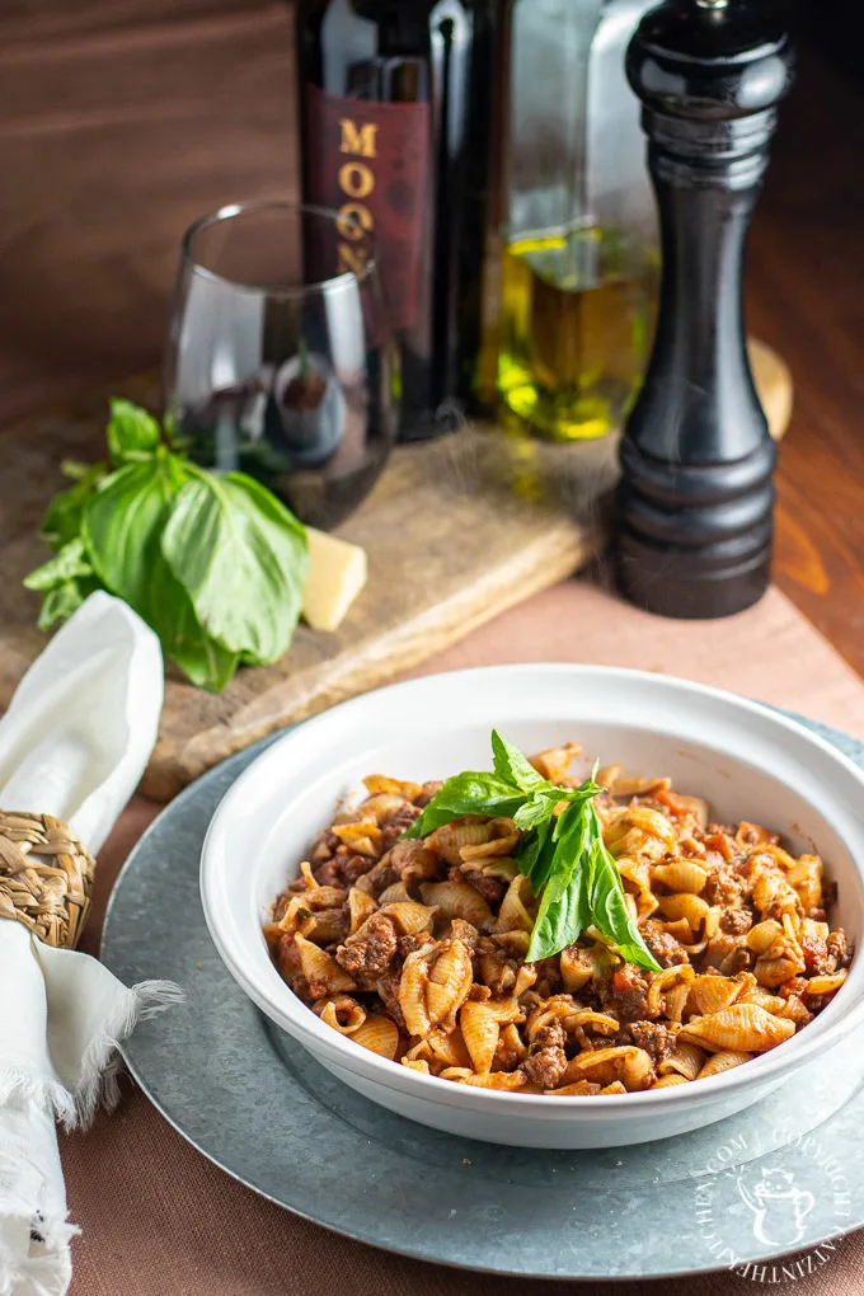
Q1. At what distance from the camera does the basil garnish on pasta near (546, 851) appear? Use m. Return JSON.
A1. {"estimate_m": 0.728}

Q2. Determine the distance from the empty wine glass near (283, 355) to the basil garnish on pasta near (546, 851). Use m. Return JSON.
A2. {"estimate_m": 0.258}

Q3. Estimate how far the basil sprig bunch near (175, 552) lies from the olive oil bottle near (576, 329) in the physical scene. Use m. Return JSON.
A3. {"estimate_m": 0.200}

Q4. Compare the depth of the empty wine glass near (283, 355) and the pasta in bowl near (571, 1003); which is closer to the camera? Return JSON.
A4. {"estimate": "pasta in bowl"}

Q5. Determine the distance from the wedge of parmesan cheese near (332, 580) to the pasta in bowl near (571, 1003). Use m. Return JSON.
A5. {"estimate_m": 0.237}

Q6. Tell me the distance between the camera and the olive oil bottle near (576, 329). Use m. Return JSON.
A6. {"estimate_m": 0.963}

Q7. Do you think the surface at (14, 417) or the surface at (741, 1022) is closer to the camera? Return JSON.
A7. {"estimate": "surface at (741, 1022)"}

Q8. How far away does the basil sprig bunch near (175, 552) sit from the point where this was shot? Use m. Return JSON.
A8. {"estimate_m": 0.866}

